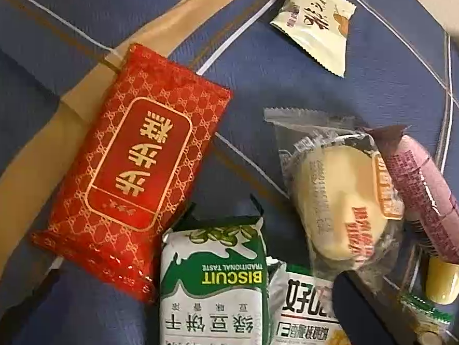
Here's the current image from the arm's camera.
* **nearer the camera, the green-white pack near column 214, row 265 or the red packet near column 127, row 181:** green-white pack
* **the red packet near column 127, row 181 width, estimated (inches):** 2.1
